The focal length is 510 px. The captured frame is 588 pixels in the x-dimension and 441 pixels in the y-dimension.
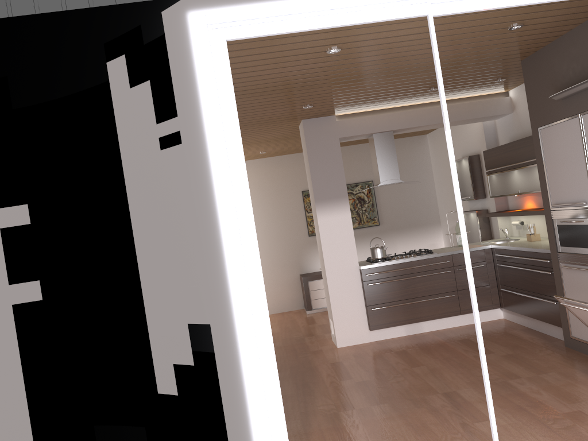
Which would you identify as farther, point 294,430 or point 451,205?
point 451,205

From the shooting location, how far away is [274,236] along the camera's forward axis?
29.0 ft

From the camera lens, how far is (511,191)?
19.2ft

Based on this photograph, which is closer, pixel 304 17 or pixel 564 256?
pixel 304 17

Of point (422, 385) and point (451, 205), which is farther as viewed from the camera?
point (451, 205)

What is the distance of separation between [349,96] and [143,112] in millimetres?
3068

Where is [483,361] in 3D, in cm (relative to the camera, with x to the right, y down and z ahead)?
(95, 71, 257)

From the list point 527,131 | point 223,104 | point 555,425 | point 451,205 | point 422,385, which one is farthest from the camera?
point 451,205

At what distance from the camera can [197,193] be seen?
7.98ft

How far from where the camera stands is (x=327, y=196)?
19.6ft

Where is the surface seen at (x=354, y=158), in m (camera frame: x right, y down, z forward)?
(1.07, -1.10, 8.98)

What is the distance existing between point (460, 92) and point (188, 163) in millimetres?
4305

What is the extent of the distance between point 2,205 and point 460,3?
2.45m

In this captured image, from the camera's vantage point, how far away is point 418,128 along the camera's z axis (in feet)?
20.6

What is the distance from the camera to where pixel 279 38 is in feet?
10.5

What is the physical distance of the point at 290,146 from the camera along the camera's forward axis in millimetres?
7972

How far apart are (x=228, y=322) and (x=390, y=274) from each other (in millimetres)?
3783

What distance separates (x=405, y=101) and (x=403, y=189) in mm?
3408

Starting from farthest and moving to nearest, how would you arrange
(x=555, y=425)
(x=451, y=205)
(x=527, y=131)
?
1. (x=451, y=205)
2. (x=527, y=131)
3. (x=555, y=425)

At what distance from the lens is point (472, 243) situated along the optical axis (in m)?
6.52

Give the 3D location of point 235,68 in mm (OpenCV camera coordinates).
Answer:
(-419, -1093, 3664)

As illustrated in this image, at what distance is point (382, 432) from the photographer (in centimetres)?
355

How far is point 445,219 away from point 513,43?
4985mm
